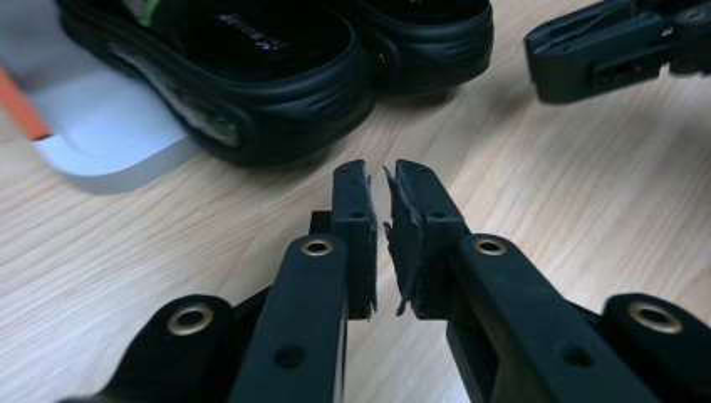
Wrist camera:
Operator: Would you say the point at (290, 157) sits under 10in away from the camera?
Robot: Yep
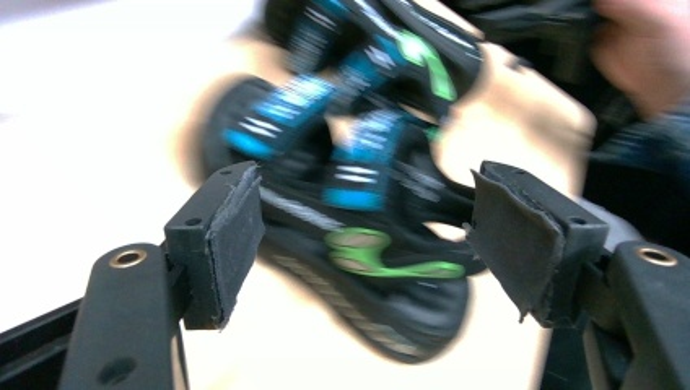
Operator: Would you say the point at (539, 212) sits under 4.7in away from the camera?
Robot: Yep
